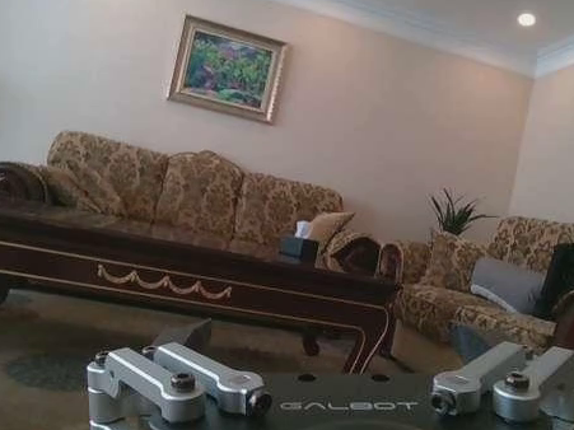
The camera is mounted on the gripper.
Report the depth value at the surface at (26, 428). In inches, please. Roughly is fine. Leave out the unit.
50

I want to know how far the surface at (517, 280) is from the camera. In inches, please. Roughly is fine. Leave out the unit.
87

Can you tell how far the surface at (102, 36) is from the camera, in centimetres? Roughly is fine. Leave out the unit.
352

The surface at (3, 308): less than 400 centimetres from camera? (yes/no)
Yes.

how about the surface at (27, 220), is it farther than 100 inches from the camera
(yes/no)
No.

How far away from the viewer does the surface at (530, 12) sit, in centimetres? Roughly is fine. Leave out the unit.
349

